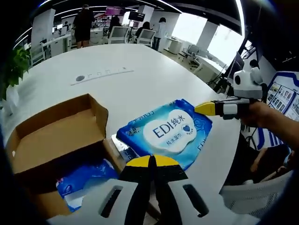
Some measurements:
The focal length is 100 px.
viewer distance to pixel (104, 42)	189.5cm
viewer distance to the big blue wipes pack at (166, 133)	15.7cm
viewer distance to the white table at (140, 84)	37.2cm
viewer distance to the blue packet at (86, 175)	9.8cm
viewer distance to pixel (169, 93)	38.7cm
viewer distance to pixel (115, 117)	24.7cm
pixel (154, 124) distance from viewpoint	16.4cm
